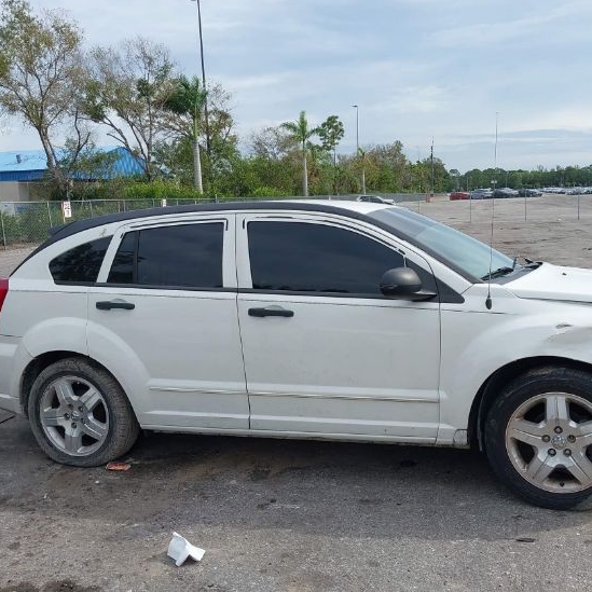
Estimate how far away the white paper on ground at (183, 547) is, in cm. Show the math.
Edge pixels: (169, 540), (201, 560)
Actual size ~ 19.4 cm
Apparent size = sqrt((201 - 169)**2 + (560 - 540)**2) = 38 px
Focal length ~ 750 px
Depth = focal length * actual size / apparent size = 750 * 19.4 / 38 = 382.9 cm
